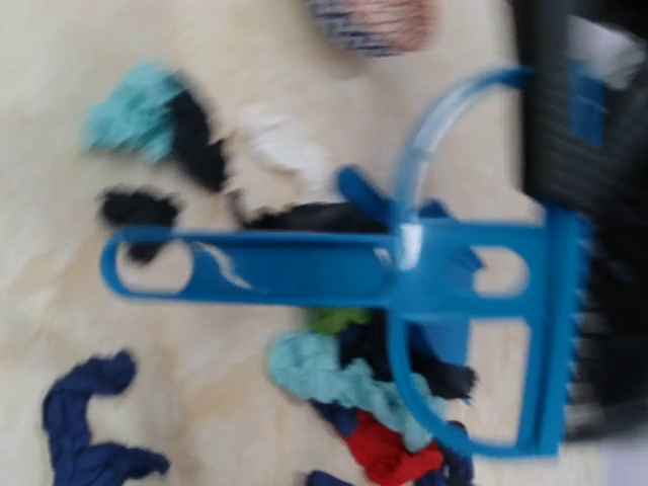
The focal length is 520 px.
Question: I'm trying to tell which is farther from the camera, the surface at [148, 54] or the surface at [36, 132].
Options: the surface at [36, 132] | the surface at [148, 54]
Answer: the surface at [148, 54]

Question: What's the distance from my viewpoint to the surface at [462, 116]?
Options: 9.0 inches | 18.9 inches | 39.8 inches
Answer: 18.9 inches

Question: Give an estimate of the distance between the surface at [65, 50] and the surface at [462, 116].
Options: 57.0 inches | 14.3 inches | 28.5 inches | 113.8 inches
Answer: 14.3 inches

